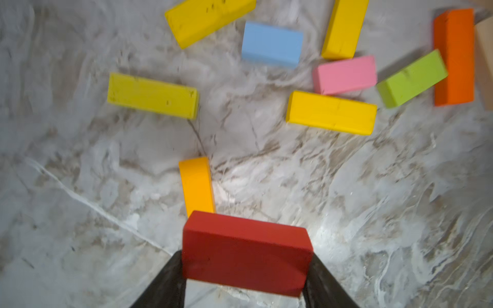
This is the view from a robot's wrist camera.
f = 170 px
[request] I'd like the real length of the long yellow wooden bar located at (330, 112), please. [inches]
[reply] 3.8 inches
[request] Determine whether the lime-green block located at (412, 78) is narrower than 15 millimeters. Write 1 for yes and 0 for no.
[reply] 0
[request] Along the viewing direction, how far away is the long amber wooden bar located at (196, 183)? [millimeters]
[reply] 188 millimeters
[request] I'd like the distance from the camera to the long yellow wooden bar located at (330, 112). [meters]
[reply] 0.187 meters
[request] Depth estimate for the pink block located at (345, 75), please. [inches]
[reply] 7.3 inches
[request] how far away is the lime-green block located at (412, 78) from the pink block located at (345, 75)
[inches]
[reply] 3.0 inches
